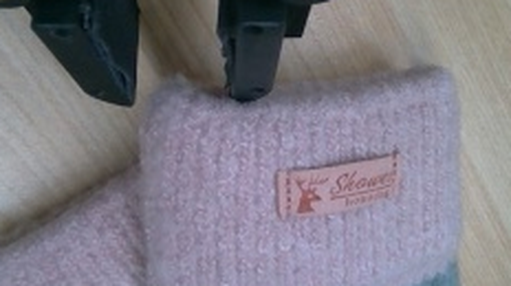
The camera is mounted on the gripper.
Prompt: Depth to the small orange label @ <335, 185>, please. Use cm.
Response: 11.1 cm

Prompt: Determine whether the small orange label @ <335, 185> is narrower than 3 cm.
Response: yes

